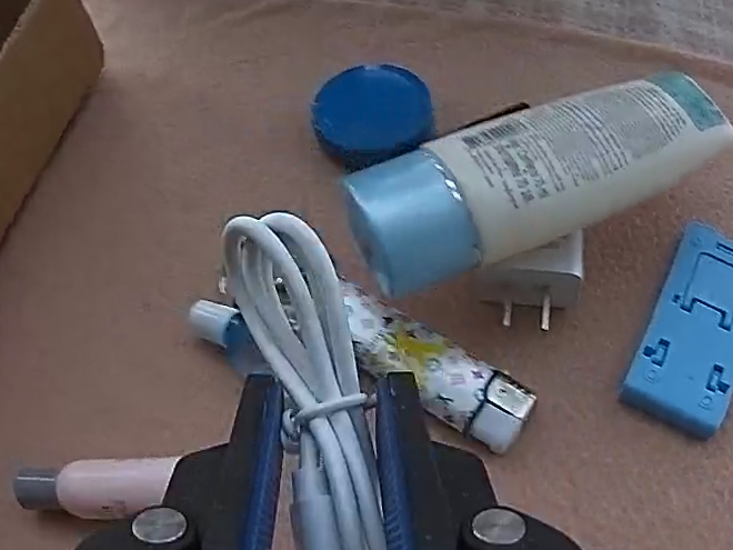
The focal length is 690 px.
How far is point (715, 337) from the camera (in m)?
0.205
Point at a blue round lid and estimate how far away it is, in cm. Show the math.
Position in the image: (375, 110)
Edges: (313, 134), (430, 91)
Apparent size = sqrt((430 - 313)^2 + (134 - 91)^2) = 125 px
Physical size: about 5.2 cm
Depth = focal length * physical size / apparent size = 690 * 5.2 / 125 = 28.7 cm
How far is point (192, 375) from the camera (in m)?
0.236
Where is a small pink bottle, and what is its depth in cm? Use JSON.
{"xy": [102, 483], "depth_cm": 19.8}
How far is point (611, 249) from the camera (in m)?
0.238
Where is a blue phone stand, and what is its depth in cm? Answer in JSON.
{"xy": [698, 330], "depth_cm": 20.8}
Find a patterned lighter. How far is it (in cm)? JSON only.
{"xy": [435, 356], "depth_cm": 21.5}
